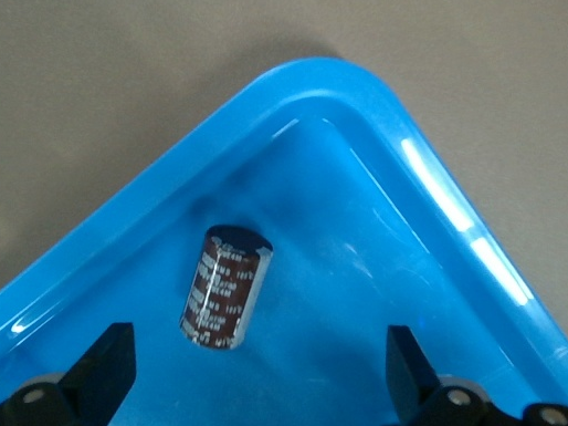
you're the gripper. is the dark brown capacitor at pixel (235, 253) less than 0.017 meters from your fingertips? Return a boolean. false
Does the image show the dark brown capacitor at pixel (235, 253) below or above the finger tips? above
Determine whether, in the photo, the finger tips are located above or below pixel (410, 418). above
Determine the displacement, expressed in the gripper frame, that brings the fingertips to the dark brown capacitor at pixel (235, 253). 0.010 meters to the left / 0.035 meters up / 0.007 meters forward
